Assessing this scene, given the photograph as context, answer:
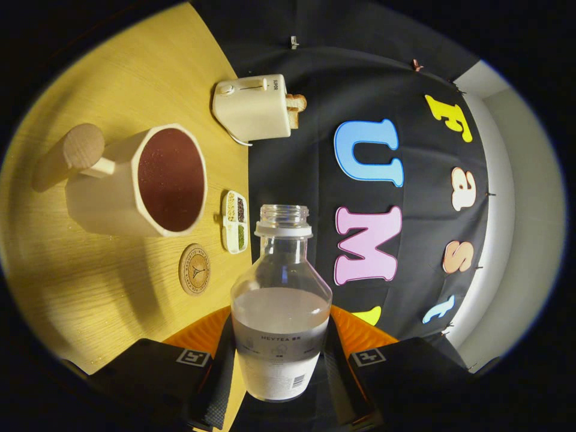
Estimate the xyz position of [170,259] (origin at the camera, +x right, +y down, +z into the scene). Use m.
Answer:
(-0.141, 0.059, 0.202)

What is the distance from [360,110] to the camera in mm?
686

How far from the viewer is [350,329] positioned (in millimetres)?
93

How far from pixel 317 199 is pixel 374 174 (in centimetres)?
26.0

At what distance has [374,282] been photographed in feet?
2.42

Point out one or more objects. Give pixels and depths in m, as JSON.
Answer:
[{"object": "toaster", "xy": [254, 107], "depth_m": 0.335}, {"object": "coaster", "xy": [194, 269], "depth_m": 0.236}, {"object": "bottle", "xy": [280, 312], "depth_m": 0.089}, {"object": "cup", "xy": [137, 183], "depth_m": 0.062}, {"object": "small tray", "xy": [234, 221], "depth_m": 0.393}]

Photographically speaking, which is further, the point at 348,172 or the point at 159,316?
the point at 348,172

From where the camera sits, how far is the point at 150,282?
0.16 metres

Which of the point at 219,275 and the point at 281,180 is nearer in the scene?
the point at 219,275

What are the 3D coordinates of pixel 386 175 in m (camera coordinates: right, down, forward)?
(0.395, -0.189, 0.705)

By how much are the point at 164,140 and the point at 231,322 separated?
0.456 ft

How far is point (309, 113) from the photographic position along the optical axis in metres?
0.69

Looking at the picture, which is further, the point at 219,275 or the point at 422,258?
the point at 422,258

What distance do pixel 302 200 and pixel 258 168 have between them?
0.22 meters

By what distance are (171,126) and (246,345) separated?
15.0cm

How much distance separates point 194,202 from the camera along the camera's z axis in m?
0.12

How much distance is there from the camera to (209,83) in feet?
1.08

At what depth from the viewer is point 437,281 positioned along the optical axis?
2.423 feet
